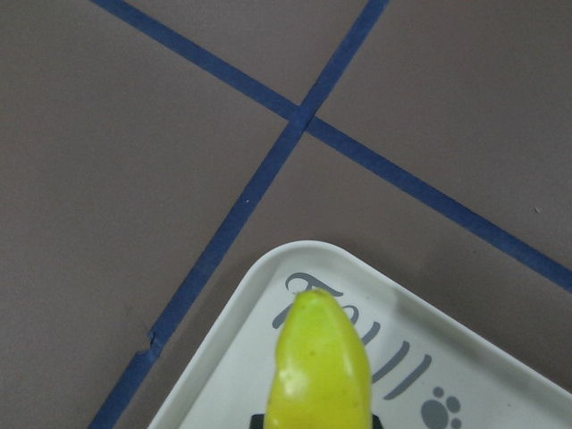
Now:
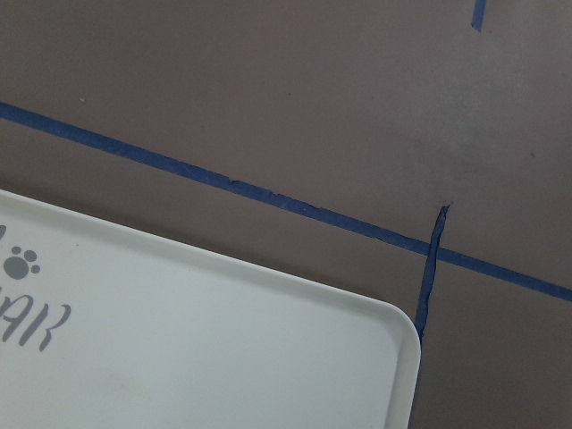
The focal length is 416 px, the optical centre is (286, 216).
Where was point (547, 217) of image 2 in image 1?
out of view
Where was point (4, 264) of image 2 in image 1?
[422, 407]
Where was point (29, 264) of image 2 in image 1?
[451, 415]
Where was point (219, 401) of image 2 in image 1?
out of view
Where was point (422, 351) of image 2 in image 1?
out of view
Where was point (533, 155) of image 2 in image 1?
out of view
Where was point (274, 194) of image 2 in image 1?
out of view
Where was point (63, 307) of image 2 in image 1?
out of view
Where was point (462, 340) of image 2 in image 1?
out of view
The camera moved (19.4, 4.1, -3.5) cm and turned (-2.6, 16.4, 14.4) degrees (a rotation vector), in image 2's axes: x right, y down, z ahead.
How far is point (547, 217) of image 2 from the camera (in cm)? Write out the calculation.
Same point in image 1: out of view, so can't triangulate
Depth ≈ 35.8 cm
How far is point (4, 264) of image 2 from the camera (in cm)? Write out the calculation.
Same point in image 1: (422, 407)
Lens distortion: small
With the camera's turn undone = (422, 407) rotated by (2.6, -16.4, -14.4) degrees = (335, 352)
Shift in x = 335 - 4 = 331 px
Pixels from centre = 335 - 286 = 49 px
Depth = (focal length · move right - pixels from centre · move ahead) / shift = (416 · 19.4 - 49 · (-3.5)) / 331 = (8070.4 - (-171.5)) / 331 = 8241.9 / 331 = 24.9 cm
